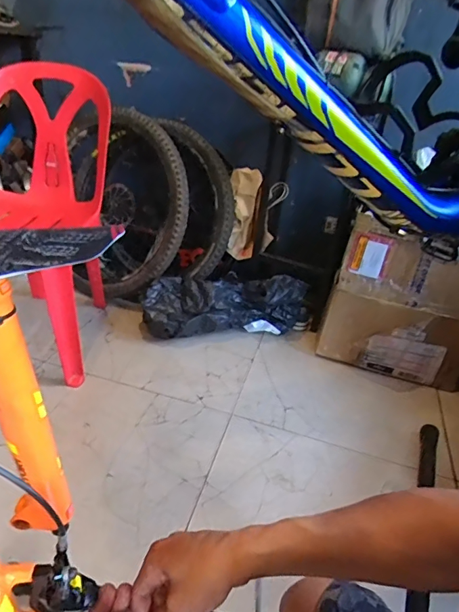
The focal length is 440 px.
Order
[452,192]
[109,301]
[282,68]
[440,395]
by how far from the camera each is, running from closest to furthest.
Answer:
1. [282,68]
2. [452,192]
3. [440,395]
4. [109,301]

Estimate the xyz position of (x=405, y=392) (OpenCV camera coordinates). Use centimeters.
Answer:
(56.7, 27.7, 140.5)

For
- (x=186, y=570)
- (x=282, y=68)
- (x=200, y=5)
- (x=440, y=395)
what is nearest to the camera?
(x=200, y=5)

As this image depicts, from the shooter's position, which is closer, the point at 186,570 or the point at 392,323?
the point at 186,570

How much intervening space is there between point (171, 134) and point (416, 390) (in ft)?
3.943

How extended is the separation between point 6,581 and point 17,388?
166mm

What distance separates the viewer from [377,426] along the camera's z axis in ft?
4.148

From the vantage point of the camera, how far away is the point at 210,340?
4.838 ft

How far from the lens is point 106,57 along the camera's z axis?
64.01 inches

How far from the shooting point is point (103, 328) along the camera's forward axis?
1.519 meters

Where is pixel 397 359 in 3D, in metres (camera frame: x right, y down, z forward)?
(0.539, 0.170, 1.401)

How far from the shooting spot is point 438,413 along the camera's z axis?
133.5 centimetres

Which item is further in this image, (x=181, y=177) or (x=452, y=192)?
(x=181, y=177)

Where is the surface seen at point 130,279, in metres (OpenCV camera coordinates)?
(-0.353, -0.093, 1.569)

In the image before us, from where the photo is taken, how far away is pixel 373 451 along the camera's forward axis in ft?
3.860

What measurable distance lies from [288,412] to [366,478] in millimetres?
277

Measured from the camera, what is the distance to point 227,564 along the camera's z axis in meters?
0.394

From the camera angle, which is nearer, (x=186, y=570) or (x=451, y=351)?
(x=186, y=570)

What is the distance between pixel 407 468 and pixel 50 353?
3.573ft

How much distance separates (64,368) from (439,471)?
3.480 feet

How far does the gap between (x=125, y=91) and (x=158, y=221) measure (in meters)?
0.550

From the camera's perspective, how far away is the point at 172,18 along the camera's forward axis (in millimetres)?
287

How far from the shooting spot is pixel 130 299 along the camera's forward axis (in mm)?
1743
